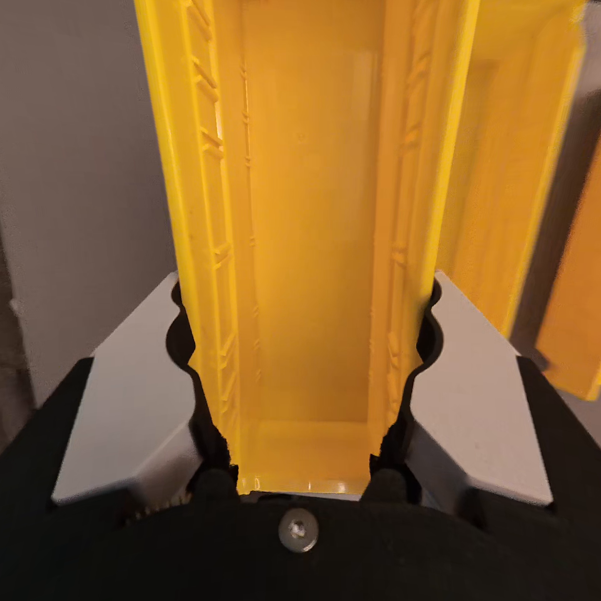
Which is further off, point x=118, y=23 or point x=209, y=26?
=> Point x=118, y=23
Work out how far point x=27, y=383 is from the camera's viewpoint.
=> 1.355 meters
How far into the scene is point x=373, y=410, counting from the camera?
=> 0.220 meters
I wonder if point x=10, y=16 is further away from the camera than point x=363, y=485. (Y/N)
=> Y
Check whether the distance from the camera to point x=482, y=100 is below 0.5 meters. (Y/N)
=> Y
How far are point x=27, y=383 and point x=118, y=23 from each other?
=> 1.494 meters
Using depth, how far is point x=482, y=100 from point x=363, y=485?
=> 0.341 meters
